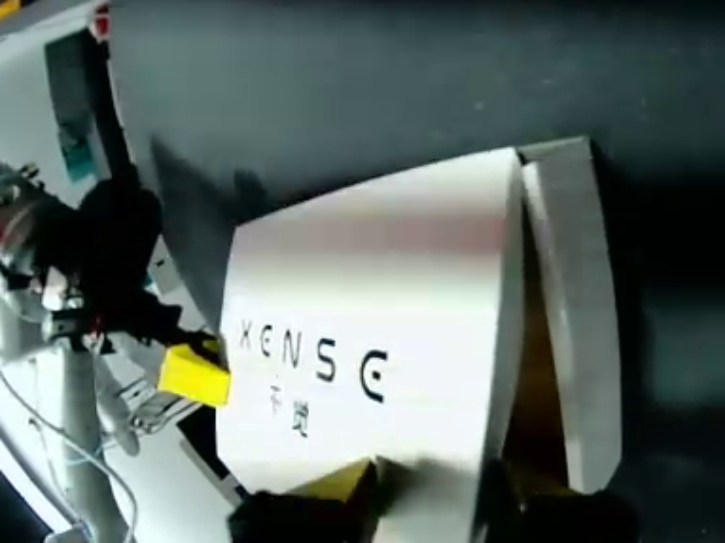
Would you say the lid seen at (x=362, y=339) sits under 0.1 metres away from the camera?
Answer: no
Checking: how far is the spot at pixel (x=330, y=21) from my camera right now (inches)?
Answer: approx. 6.2 inches
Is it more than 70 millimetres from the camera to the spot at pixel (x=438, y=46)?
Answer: yes
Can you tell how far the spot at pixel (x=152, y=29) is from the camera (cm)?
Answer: approx. 33.3 centimetres
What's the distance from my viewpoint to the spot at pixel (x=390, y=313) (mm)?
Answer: approx. 125 millimetres
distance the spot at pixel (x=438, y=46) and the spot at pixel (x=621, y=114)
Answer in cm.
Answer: approx. 6.9 centimetres
